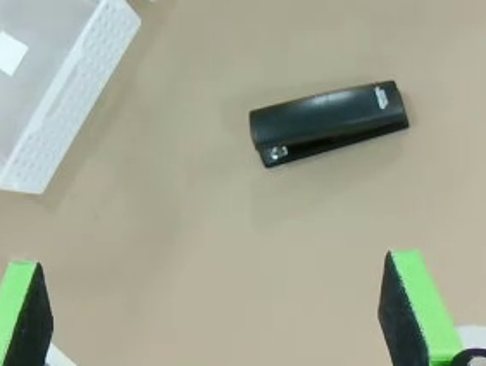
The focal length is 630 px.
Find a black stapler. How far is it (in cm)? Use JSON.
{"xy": [299, 128], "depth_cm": 45.4}
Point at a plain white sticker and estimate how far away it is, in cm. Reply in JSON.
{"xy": [7, 50], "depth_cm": 65.0}
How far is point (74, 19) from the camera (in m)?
0.625
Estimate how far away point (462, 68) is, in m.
0.462
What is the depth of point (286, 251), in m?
0.471
